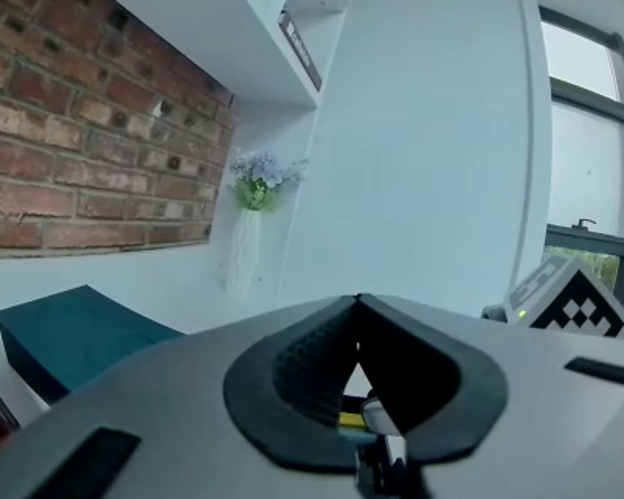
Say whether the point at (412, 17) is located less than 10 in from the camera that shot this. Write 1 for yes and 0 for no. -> 0
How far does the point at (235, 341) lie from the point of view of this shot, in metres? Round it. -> Estimated at 0.08 m.
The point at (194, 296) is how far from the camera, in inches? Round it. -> That's 21 in.
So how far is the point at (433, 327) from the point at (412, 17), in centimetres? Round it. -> It comes to 122 cm.
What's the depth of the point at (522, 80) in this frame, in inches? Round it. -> Estimated at 22 in.
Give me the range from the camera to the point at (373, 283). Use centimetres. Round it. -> Close to 85 cm.
